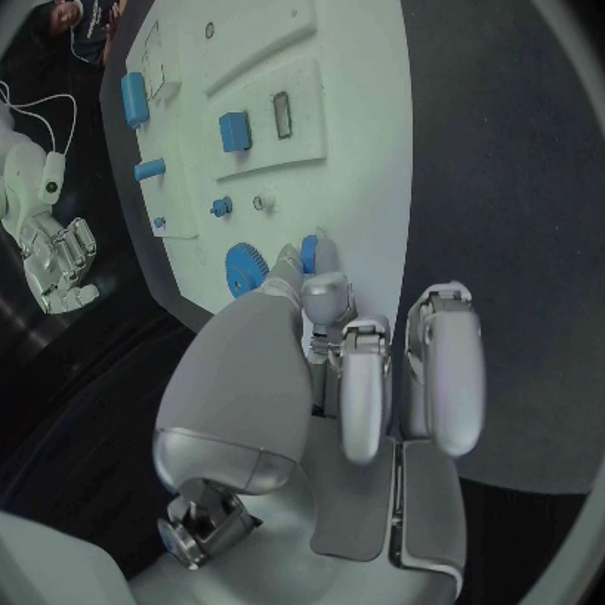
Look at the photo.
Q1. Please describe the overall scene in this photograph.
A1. A grey and silver robotic hand reaches over a white tabletop that holds several blue parts, including a toothed gear and a rectangular block. White boards with openings lie on the table among the parts. A second robotic hand is visible at the left, and a person appears in the upper left corner.

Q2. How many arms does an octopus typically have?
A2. An octopus typically has eight arms.

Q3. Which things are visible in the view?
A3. Two robotic hands, a white table, blue parts, white boards, a white cable and a person are visible.

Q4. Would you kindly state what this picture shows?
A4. The picture shows a robotic hand reaching toward blue parts on a white tabletop, with another robotic hand at the left.

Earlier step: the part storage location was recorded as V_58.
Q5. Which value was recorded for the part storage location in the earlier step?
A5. V_58

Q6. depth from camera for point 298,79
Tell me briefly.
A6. Point 298,79 has a depth from the camera of 9.5 cm.

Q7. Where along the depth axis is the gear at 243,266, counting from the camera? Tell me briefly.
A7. Measured from the camera, the gear at 243,266 is 19.1 cm away.

